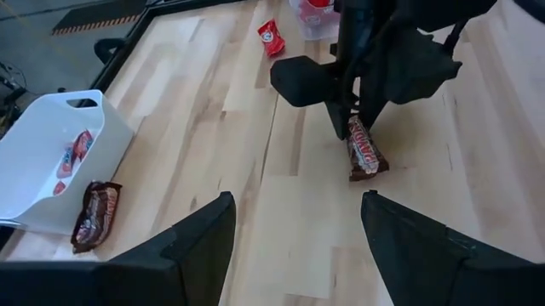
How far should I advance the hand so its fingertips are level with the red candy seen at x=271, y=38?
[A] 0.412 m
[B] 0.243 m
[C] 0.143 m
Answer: A
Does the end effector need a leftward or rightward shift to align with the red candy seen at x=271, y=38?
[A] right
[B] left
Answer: B
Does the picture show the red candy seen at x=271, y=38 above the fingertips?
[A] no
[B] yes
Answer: B
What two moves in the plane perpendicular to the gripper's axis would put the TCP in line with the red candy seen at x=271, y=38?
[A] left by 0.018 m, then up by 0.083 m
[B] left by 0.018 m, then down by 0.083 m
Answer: A
